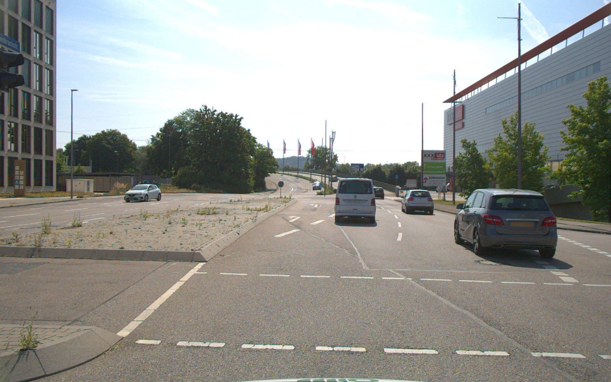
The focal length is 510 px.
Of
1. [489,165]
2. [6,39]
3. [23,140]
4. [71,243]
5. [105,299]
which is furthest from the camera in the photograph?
[23,140]

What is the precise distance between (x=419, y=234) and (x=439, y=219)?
8.88 metres

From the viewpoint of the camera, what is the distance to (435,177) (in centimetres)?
6354

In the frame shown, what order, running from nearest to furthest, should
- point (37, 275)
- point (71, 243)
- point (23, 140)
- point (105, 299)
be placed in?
1. point (105, 299)
2. point (37, 275)
3. point (71, 243)
4. point (23, 140)

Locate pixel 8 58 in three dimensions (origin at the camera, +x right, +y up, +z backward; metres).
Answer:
(-4.14, 1.69, -7.06)

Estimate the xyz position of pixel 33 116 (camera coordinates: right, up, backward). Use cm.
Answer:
(-3139, 771, -5826)

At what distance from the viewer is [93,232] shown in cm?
1368

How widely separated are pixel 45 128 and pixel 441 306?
6409 cm

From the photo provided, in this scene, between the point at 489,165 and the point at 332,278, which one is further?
the point at 489,165

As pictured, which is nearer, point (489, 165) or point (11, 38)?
point (11, 38)

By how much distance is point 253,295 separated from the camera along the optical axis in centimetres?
726

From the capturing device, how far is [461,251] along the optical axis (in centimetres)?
1260

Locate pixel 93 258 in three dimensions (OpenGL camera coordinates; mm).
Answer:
(-4284, -1335, -10158)

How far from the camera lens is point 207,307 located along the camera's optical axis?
6479 millimetres

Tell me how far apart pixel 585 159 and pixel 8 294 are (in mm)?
31224

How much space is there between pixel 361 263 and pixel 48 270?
5.71 metres

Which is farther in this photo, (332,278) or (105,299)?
(332,278)

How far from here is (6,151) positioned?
52909 mm

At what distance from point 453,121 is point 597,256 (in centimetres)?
3449

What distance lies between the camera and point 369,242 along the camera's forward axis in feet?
48.2

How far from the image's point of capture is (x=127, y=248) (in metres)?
10.6

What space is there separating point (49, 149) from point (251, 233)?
181ft

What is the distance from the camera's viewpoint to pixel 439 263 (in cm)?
1084
